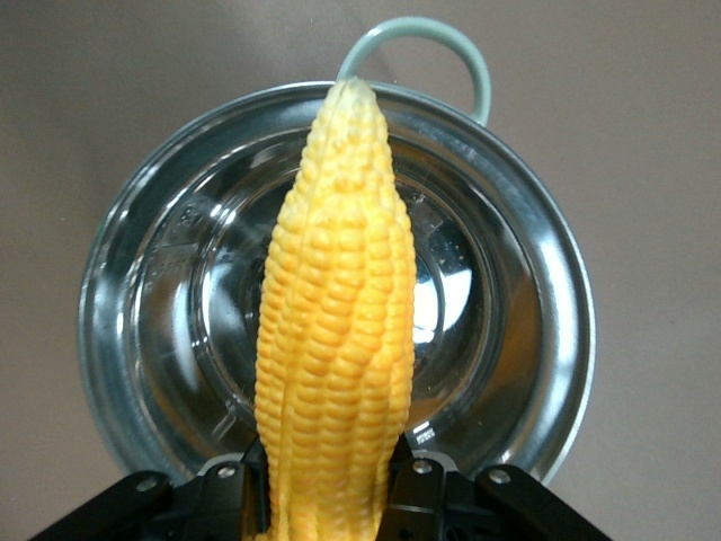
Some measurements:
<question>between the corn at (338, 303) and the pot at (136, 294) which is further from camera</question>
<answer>The pot.</answer>
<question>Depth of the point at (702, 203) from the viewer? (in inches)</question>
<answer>12.3 inches.</answer>
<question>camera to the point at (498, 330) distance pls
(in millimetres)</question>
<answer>204 millimetres.</answer>
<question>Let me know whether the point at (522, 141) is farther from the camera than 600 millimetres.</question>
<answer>Nope.</answer>
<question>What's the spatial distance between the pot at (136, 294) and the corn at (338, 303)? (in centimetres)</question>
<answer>10.9 centimetres.</answer>
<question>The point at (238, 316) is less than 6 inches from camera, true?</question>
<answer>Nope.</answer>
